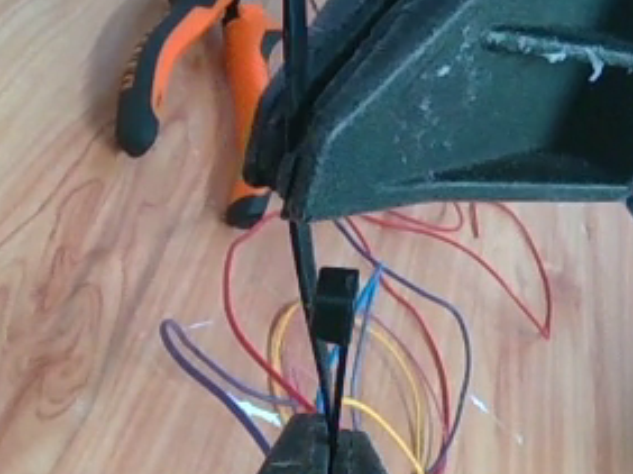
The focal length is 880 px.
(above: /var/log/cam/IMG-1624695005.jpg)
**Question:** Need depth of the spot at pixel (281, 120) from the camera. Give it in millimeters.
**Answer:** 112 millimetres.

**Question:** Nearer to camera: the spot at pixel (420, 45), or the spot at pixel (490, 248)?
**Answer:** The spot at pixel (420, 45).

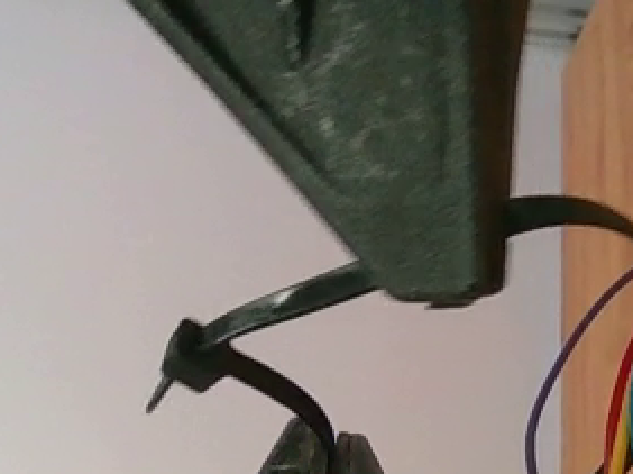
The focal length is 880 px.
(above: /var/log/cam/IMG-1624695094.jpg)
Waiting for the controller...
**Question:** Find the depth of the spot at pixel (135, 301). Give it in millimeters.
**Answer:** 679 millimetres.

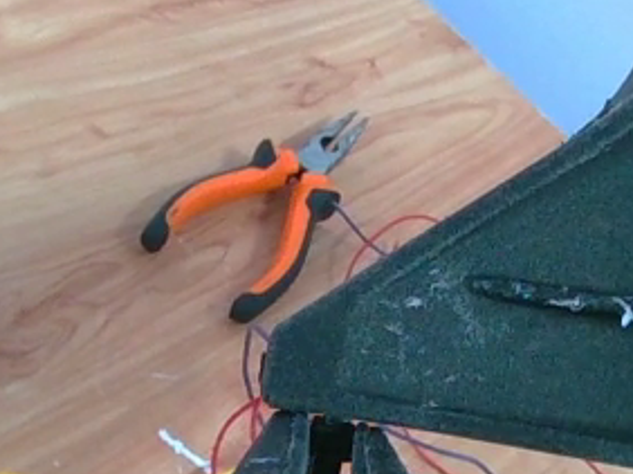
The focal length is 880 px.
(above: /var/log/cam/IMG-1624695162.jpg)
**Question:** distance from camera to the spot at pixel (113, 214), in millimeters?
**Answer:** 386 millimetres.

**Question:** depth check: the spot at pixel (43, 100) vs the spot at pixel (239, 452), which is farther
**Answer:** The spot at pixel (43, 100).

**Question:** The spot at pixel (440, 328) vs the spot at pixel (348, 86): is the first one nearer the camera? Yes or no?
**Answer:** Yes.

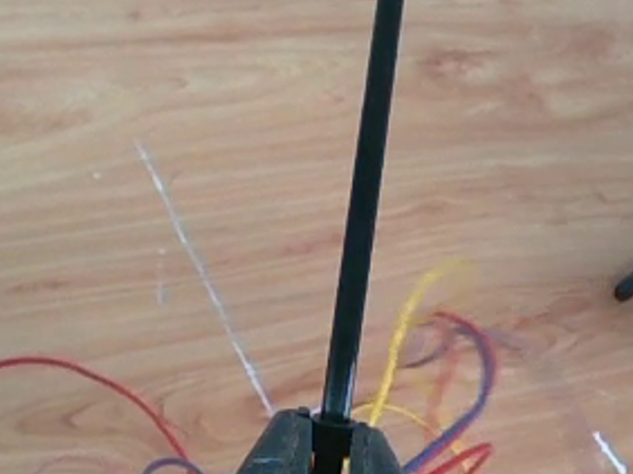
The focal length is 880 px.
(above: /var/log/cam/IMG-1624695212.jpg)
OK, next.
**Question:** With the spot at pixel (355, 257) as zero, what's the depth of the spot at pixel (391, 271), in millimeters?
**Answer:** 320 millimetres.

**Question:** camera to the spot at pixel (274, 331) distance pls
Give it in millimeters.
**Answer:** 429 millimetres.

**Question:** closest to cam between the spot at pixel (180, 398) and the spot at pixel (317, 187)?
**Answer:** The spot at pixel (180, 398).

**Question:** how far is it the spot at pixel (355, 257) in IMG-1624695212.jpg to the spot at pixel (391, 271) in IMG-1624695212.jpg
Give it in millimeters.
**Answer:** 322 millimetres.

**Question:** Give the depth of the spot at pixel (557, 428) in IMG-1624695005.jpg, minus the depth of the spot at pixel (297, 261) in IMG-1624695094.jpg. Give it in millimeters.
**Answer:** -256 millimetres.

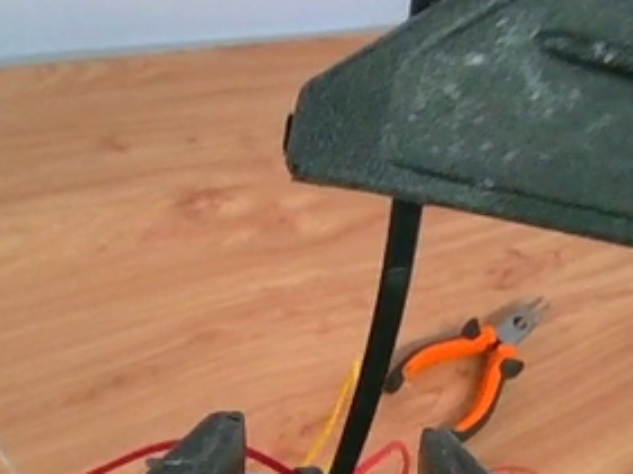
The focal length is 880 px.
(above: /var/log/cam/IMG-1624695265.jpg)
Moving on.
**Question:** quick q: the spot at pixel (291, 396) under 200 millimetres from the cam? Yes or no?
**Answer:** No.

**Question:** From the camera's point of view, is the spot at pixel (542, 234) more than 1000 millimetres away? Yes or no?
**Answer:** No.

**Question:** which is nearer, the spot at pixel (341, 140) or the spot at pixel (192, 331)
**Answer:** The spot at pixel (341, 140).

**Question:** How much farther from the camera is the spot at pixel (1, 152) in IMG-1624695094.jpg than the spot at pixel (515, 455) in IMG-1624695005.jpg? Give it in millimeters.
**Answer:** 336 millimetres.

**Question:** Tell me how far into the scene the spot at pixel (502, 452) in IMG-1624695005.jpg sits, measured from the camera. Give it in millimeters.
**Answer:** 391 millimetres.

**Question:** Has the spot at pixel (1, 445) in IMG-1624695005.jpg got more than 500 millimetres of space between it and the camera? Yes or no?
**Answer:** No.

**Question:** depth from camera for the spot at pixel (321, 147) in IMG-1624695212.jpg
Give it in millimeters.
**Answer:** 498 millimetres.

